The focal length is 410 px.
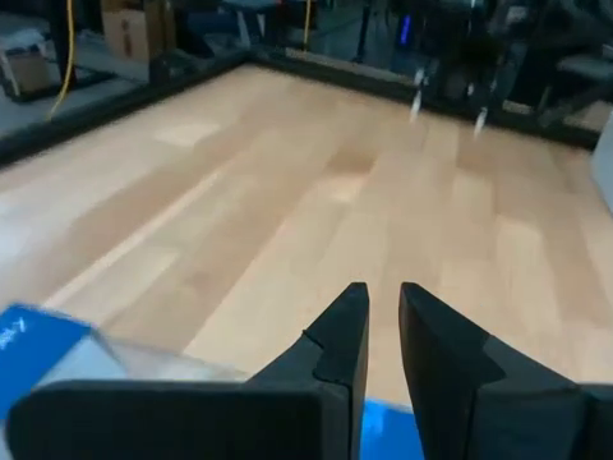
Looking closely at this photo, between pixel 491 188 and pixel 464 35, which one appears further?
pixel 464 35

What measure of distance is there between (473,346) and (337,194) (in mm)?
355

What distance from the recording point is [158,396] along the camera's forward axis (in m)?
0.036

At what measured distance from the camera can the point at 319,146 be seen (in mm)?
512

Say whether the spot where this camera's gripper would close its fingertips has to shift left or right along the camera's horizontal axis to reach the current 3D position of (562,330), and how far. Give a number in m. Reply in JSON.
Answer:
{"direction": "right", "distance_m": 0.173}

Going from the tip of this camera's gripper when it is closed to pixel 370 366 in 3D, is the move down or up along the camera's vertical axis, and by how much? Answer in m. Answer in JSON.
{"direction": "down", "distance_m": 0.064}

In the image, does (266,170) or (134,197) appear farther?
(266,170)

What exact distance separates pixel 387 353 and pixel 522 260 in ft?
0.597

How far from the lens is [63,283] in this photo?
28.5 centimetres

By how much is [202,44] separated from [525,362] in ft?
12.608

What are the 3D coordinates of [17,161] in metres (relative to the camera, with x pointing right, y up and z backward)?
(-0.264, 0.062, -0.399)

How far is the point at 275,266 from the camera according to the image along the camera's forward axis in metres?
0.320

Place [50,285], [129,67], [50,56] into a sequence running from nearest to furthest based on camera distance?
[50,285] → [50,56] → [129,67]

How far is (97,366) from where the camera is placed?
0.165m

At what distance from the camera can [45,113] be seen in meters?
2.631

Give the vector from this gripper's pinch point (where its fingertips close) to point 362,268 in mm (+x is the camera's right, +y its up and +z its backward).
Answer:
(26, -11, -221)

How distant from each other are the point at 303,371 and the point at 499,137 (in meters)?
0.662

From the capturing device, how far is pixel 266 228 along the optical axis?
36.0 cm

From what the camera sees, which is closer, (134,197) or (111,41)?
(134,197)

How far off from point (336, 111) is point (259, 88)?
0.442 ft

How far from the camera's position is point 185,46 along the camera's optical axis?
358.8 cm

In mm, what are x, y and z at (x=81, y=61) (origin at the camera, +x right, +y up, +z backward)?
(-1821, 1364, -3508)

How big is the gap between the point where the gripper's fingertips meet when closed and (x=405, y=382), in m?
0.160

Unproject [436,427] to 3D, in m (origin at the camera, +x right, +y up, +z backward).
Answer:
(0.024, -0.036, -0.074)

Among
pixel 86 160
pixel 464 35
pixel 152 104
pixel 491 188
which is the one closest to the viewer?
pixel 86 160

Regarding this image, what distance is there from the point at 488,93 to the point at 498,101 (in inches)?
1.32

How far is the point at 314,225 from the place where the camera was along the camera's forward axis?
0.372 m
